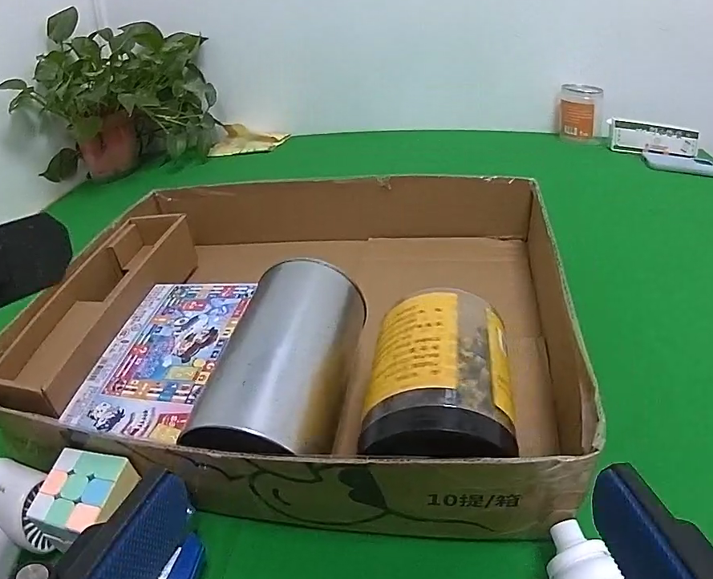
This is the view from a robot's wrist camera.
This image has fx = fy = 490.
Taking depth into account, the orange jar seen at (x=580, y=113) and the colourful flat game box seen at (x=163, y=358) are 81 cm apart.
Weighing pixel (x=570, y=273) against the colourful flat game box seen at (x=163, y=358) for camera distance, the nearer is the colourful flat game box seen at (x=163, y=358).
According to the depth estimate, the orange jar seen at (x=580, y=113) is 81 cm from the camera.
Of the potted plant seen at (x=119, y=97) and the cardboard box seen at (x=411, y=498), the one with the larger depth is the potted plant.
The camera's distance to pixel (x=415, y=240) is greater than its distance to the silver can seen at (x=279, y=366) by 25 cm.
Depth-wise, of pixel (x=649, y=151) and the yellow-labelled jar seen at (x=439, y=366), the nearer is the yellow-labelled jar seen at (x=439, y=366).
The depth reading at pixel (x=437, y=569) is 23 cm.
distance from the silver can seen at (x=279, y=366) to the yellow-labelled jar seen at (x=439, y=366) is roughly 9 cm
